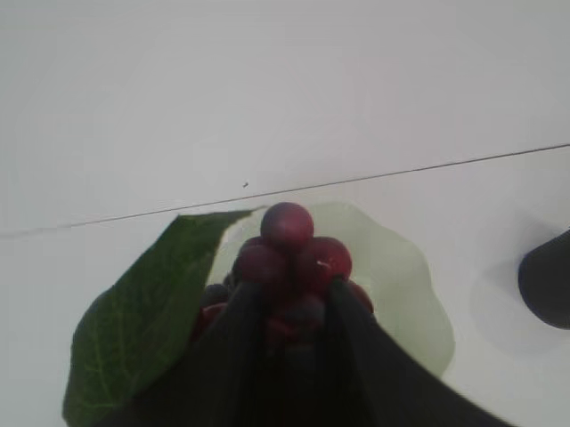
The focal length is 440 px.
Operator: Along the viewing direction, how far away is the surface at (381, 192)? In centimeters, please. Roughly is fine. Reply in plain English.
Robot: Relative to the camera, the surface at (381, 192) sits at a depth of 46cm.
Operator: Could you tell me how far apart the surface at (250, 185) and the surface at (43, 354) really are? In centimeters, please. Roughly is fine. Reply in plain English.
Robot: Measured in 3D, the distance from the surface at (250, 185) to the surface at (43, 354) is 26cm.
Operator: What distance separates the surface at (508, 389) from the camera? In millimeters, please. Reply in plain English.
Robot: Along the camera's viewing axis, the surface at (508, 389) is 382mm out.
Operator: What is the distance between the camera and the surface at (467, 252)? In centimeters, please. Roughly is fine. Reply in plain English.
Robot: Seen from the camera, the surface at (467, 252) lies at a depth of 43cm.
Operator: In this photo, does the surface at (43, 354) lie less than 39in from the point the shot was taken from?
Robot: yes
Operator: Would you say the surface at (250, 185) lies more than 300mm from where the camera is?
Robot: yes
